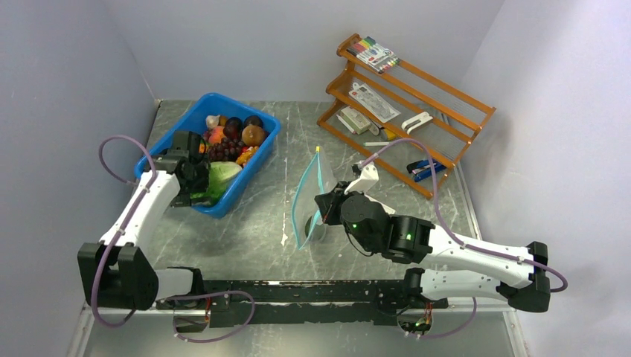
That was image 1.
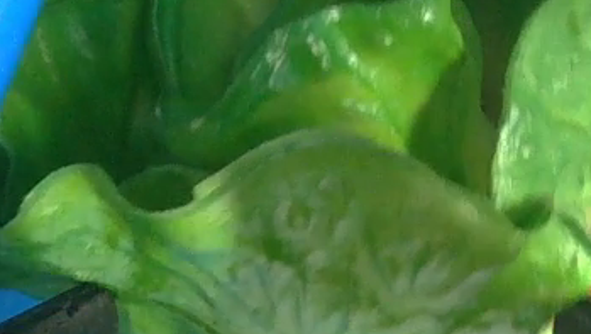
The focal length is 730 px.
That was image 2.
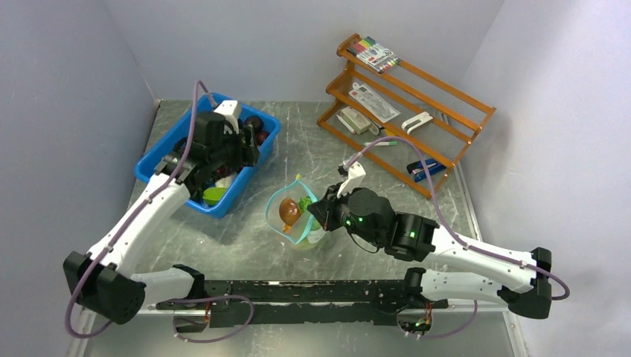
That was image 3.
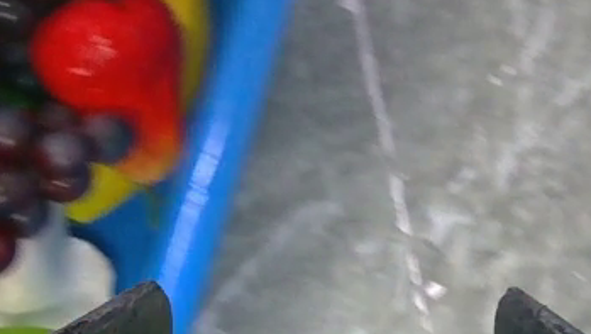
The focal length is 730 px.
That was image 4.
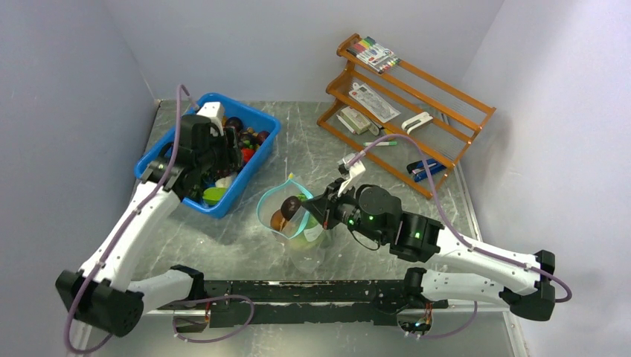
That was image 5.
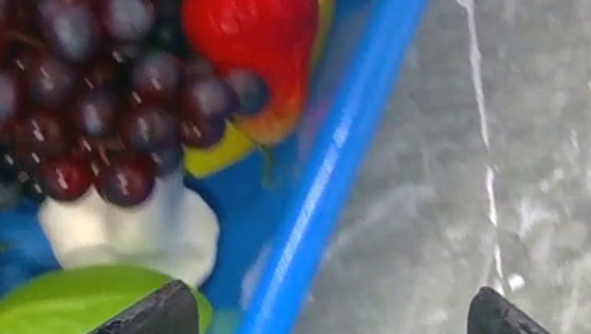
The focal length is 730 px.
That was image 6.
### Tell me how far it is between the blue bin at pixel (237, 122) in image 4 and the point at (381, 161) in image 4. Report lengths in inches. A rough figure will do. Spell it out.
Six inches

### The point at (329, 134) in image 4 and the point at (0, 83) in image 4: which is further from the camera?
The point at (329, 134) in image 4

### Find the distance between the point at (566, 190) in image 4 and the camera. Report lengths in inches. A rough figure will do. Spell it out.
Sixteen inches

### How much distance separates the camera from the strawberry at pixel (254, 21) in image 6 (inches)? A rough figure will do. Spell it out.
Twelve inches

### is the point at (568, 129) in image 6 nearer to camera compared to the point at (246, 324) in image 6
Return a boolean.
False

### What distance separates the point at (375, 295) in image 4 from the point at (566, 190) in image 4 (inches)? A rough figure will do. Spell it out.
Five inches

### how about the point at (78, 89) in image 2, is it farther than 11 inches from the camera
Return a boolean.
False

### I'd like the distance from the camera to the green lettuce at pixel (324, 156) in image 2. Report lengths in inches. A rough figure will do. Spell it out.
Four inches

